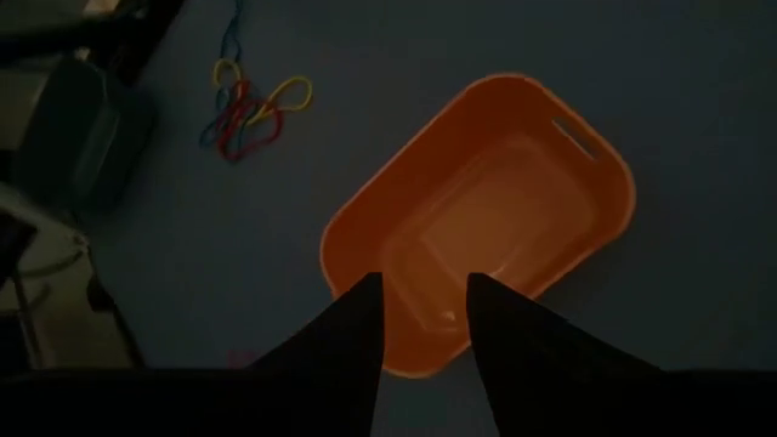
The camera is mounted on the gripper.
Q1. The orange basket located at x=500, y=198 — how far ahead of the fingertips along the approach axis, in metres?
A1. About 0.142 m.

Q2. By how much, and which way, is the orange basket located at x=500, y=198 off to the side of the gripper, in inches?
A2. For the orange basket located at x=500, y=198: 2.3 in to the right.

